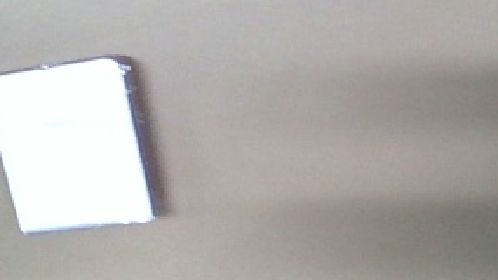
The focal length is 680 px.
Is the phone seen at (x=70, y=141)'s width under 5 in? yes
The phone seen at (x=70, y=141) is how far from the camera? It's about 35 cm away.
